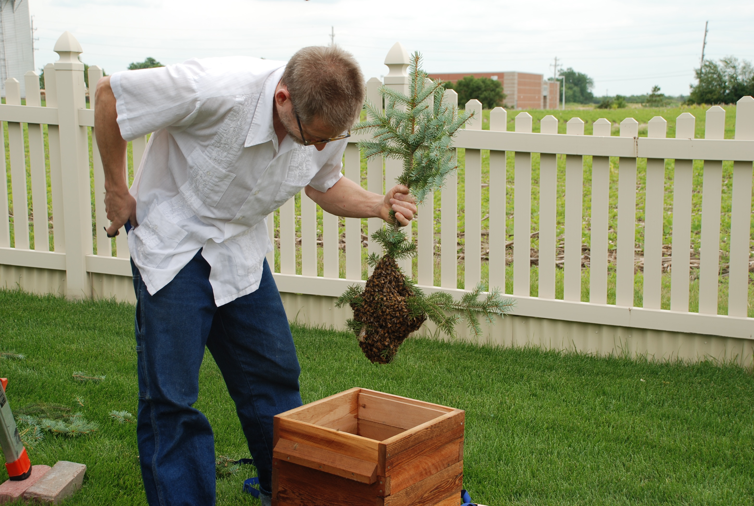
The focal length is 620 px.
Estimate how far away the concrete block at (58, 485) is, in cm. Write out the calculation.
Endpoints: (23, 497), (85, 465)
Physical size ≈ 27.2 cm
Size in the image = √((85 − 23)² + (497 − 465)²) = 70 px
Depth = focal length × physical size ÷ size in the image = 620 × 27.2 ÷ 70 = 240.9 cm
